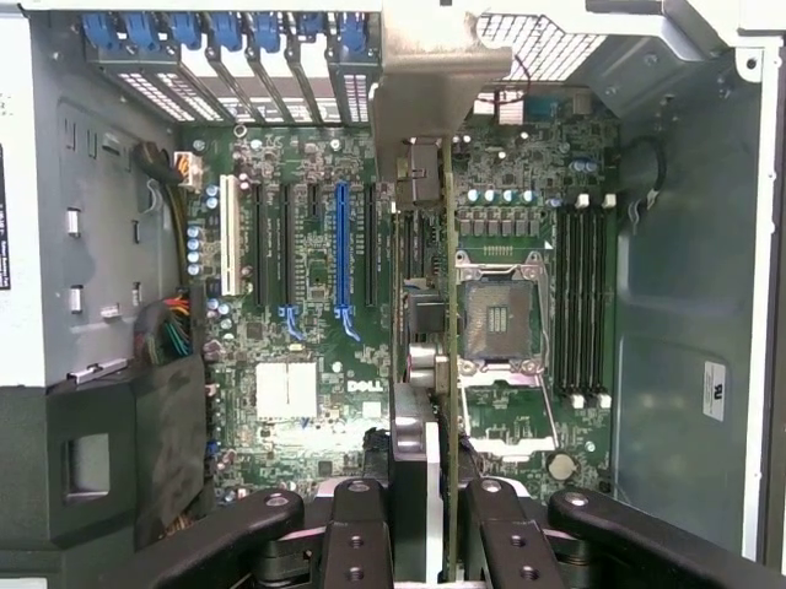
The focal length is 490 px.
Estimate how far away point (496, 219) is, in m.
0.360
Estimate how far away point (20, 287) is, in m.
0.212
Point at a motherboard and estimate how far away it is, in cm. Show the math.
Position in the image: (296, 392)
Endpoints: (208, 304), (613, 299)
Span in pixels = sqrt((613 - 208)^2 + (304 - 299)^2) = 405 px
Real span ≈ 30.2 cm
Depth = focal length * real span / span in pixels = 490 * 30.2 / 405 = 36.5 cm
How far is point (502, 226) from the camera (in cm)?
35.7
